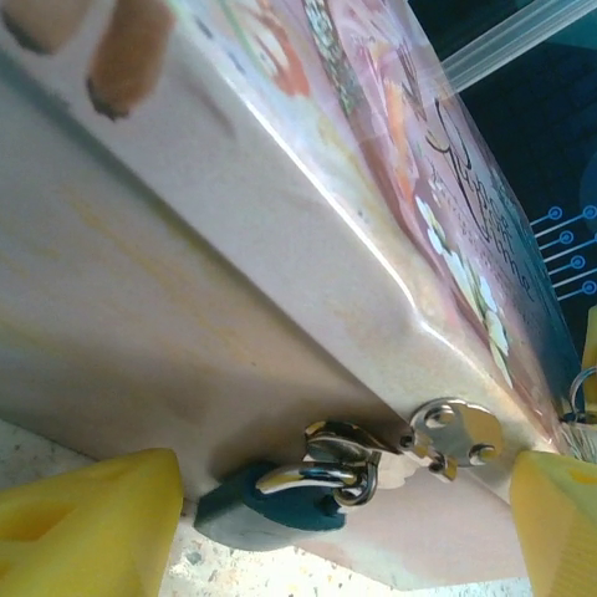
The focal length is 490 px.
Query: Where's the padlock at (266,520) relative to you, gripper frame, all three ways in inches?
Result: 0.6 inches to the left; 0.5 inches down; 0.0 inches back.
